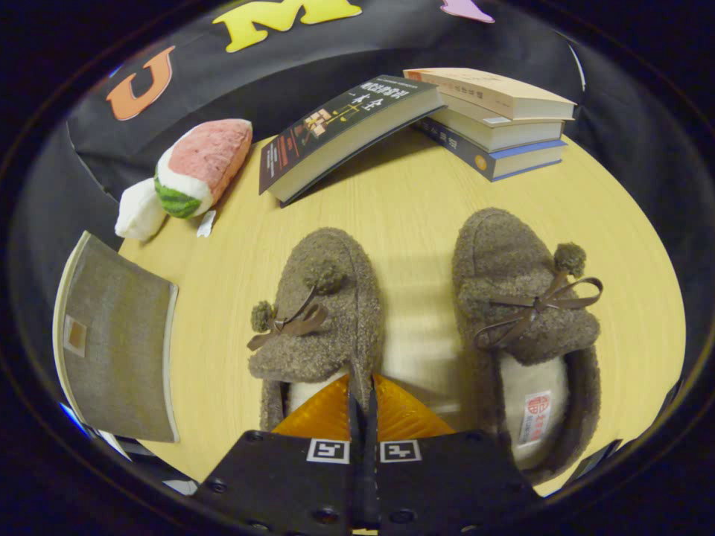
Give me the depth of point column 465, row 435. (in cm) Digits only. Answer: 5.8
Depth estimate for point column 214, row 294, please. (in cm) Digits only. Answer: 25.2
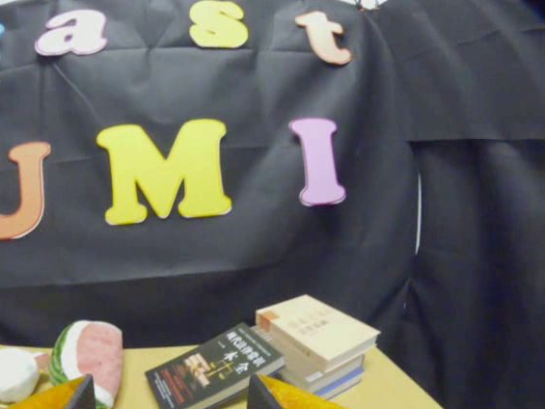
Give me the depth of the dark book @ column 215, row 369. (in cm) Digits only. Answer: 52.5
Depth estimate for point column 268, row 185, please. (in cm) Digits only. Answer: 90.3
